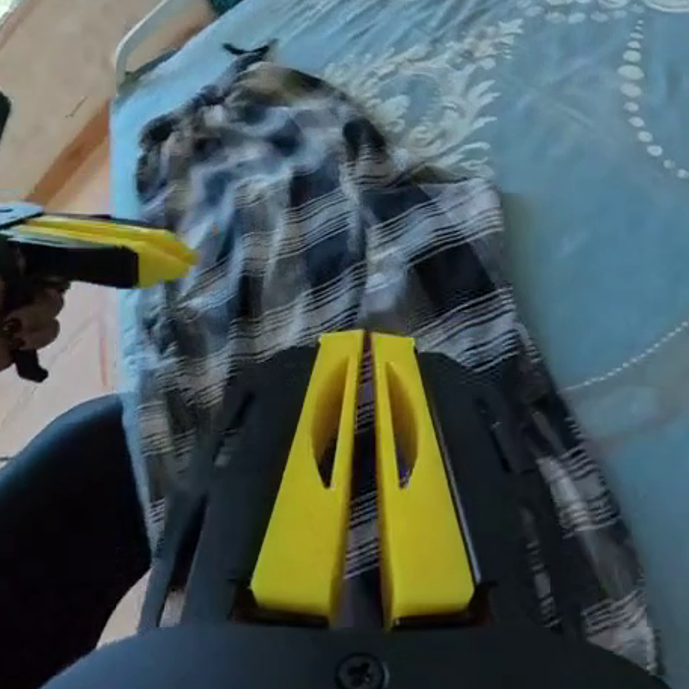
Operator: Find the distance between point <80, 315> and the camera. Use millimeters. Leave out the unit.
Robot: 1745
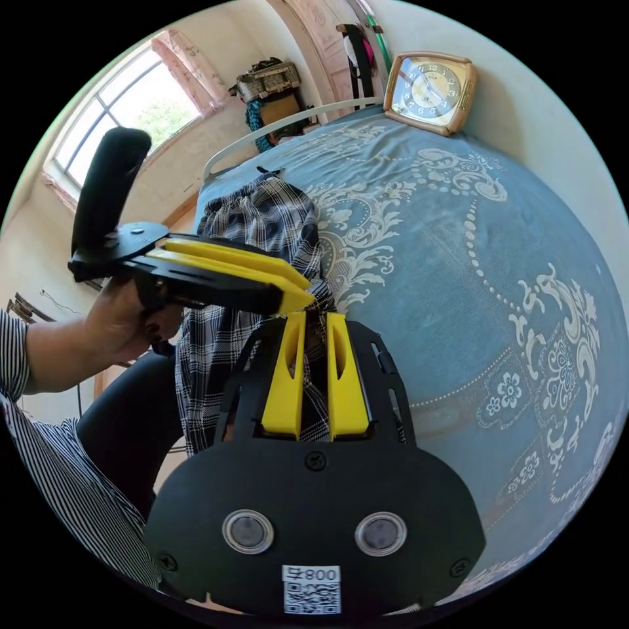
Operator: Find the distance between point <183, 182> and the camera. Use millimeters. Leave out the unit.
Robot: 1879
